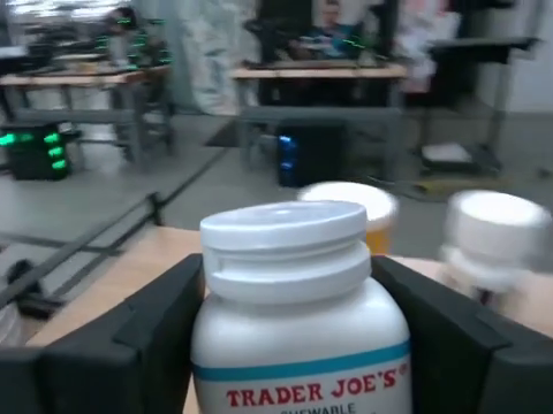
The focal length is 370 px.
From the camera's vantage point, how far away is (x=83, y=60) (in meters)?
2.86

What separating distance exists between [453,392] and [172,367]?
5.2 cm

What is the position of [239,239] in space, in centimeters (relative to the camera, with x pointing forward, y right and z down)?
(7.4, -0.8, 0.7)

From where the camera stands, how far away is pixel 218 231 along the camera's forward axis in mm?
77

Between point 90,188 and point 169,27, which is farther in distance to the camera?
point 169,27

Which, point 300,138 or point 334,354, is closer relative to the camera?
point 334,354

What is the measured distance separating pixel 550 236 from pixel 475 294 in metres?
2.48

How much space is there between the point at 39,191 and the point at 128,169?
700mm

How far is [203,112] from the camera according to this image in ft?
13.94

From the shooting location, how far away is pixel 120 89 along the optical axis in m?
2.81

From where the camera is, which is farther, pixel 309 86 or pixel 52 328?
pixel 309 86

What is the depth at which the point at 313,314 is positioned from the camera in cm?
7.5

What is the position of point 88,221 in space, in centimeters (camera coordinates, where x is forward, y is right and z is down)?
(235.6, -121.9, 9.3)

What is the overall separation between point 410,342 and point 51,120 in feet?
11.22

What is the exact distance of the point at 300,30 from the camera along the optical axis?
2605 millimetres

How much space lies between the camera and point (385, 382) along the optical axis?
74 millimetres

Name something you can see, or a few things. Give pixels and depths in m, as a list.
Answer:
- cap (285, 232): 0.073 m
- white bottle (288, 334): 0.072 m

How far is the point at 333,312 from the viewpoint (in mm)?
75
